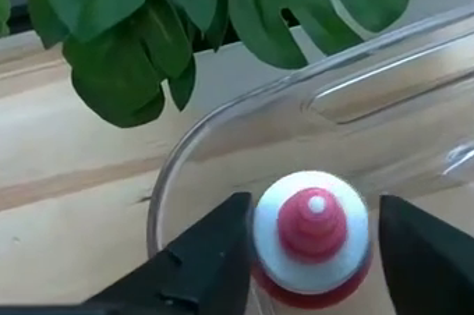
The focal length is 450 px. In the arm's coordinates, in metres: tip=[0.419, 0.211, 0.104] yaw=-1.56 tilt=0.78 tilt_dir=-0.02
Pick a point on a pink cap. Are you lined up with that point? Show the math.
Pink cap: pixel (311, 225)
Spot straight below the gripper: (324, 218)
Gap right in the image ~ -0.005 m
Gap up in the image ~ -0.005 m
Image right, in the arm's axes = (cos(yaw), sin(yaw)) = (cos(-1.56), sin(-1.56)) = (0.011, -1.000)
Image up, in the arm's axes = (-sin(yaw), cos(yaw)) = (1.000, 0.011)
Move = gap right * image right + gap up * image up = -0.005 * (0.011, -1.000) + (-0.005) * (1.000, 0.011) = (-0.005, 0.005) m
New position = tip + move = (0.419, 0.211) + (-0.005, 0.005) = (0.414, 0.216) m
Distance to move = sqrt((-0.005)**2 + 0.005**2) = 0.007 m
Lined up (within 0.02 m)? 0.007 < 0.02, so yes
